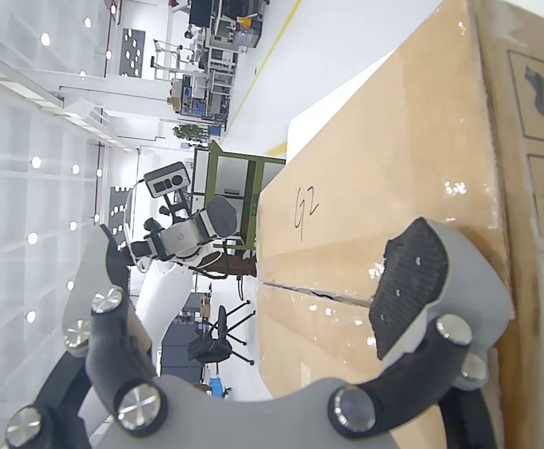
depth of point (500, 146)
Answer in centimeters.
8.8 centimeters
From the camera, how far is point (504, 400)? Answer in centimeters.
8.7 centimeters
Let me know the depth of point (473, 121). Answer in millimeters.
93 millimeters
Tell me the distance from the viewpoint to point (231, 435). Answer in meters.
0.052 meters
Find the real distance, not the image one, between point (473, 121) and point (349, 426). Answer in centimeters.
9.9 centimeters
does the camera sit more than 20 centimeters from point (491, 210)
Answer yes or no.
no
